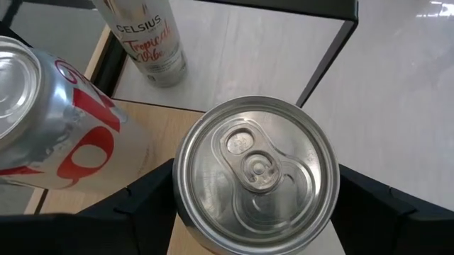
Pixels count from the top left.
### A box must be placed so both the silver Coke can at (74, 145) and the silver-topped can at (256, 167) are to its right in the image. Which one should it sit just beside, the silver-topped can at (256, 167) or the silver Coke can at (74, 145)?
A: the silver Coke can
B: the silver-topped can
A: the silver Coke can

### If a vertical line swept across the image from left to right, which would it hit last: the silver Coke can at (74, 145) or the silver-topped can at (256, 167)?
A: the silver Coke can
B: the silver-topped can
B: the silver-topped can

